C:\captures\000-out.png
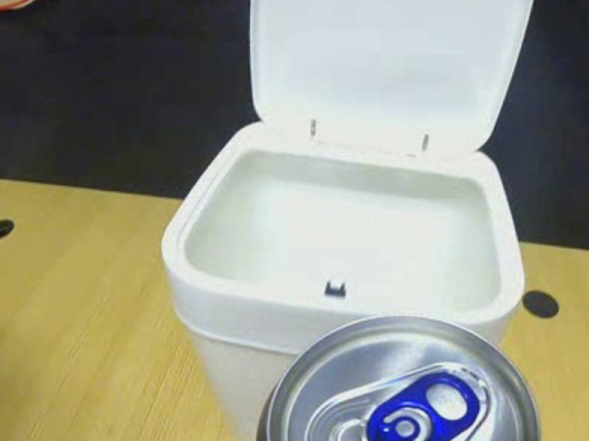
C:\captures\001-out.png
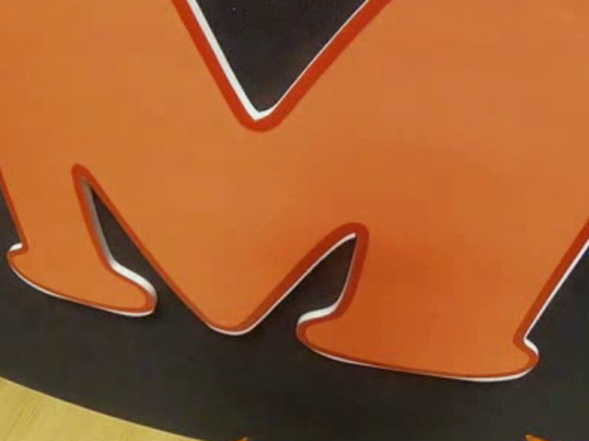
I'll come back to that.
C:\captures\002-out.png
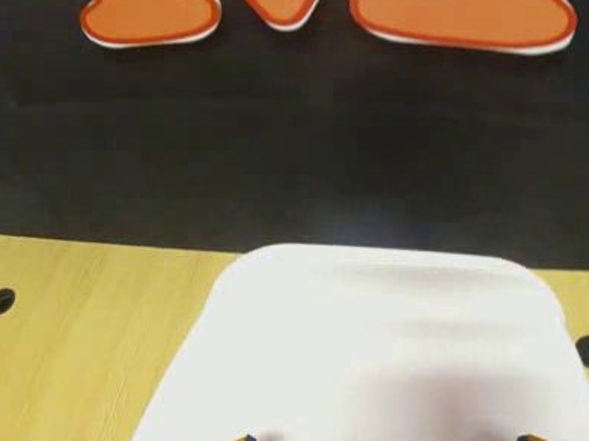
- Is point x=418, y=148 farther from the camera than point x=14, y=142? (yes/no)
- No
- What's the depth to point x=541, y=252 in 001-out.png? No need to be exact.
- The distance between the lens and point x=541, y=252 in 001-out.png is 19 centimetres.
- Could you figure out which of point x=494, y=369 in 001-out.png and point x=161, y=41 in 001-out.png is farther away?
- Given point x=494, y=369 in 001-out.png and point x=161, y=41 in 001-out.png, the farther one from the lens is point x=494, y=369 in 001-out.png.
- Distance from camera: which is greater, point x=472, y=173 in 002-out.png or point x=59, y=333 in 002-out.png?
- For point x=472, y=173 in 002-out.png versus point x=59, y=333 in 002-out.png, the deeper object is point x=59, y=333 in 002-out.png.
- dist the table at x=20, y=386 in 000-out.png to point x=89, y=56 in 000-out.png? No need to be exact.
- The straight-line distance between the table at x=20, y=386 in 000-out.png and point x=89, y=56 in 000-out.png is 39 centimetres.
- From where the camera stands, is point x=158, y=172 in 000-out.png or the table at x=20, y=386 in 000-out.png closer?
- Measured from the camera, the closer of point x=158, y=172 in 000-out.png and the table at x=20, y=386 in 000-out.png is the table at x=20, y=386 in 000-out.png.
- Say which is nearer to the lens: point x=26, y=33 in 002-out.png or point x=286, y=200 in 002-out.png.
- Between point x=26, y=33 in 002-out.png and point x=286, y=200 in 002-out.png, the one more in the foreground is point x=26, y=33 in 002-out.png.
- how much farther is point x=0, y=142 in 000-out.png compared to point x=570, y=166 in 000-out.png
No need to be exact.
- Subtracting the depth of point x=570, y=166 in 000-out.png from that of point x=0, y=142 in 000-out.png gives 14 centimetres.
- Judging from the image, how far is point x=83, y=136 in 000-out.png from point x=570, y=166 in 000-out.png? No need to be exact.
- Going straight from point x=83, y=136 in 000-out.png to point x=570, y=166 in 000-out.png covers 59 centimetres.
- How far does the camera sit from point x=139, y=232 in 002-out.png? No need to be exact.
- The camera is separated from point x=139, y=232 in 002-out.png by 62 centimetres.
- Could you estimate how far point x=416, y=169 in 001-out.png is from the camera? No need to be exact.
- The range from the camera to point x=416, y=169 in 001-out.png is 17 centimetres.
